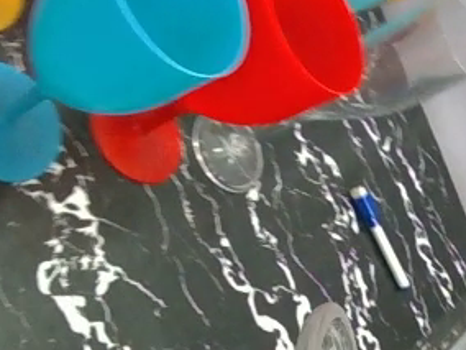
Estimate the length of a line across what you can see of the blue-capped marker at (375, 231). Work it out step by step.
Actual size ≈ 10.8 cm
Edge pixels: (357, 188), (400, 289)
Size in pixels = √((400 - 357)² + (289 - 188)²) = 110 px
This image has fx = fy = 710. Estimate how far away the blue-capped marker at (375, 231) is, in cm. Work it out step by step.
Depth = focal length × actual size / size in pixels = 710 × 10.8 / 110 = 69.7 cm
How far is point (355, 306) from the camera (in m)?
0.640
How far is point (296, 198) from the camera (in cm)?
61.0
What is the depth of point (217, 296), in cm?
51.6
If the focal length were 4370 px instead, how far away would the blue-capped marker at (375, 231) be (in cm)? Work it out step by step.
Depth = focal length × actual size / size in pixels = 4370 × 10.8 / 110 = 429.1 cm
